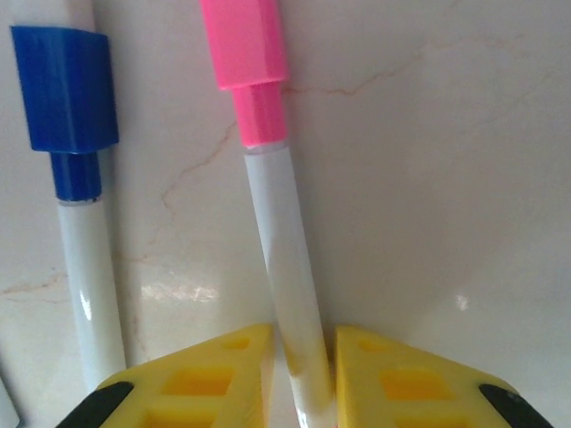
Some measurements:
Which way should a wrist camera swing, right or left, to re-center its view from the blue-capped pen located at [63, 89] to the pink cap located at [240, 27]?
right
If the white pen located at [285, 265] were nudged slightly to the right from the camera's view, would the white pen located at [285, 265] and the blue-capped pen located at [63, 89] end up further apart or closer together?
further apart
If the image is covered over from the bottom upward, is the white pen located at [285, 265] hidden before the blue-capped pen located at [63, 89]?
yes
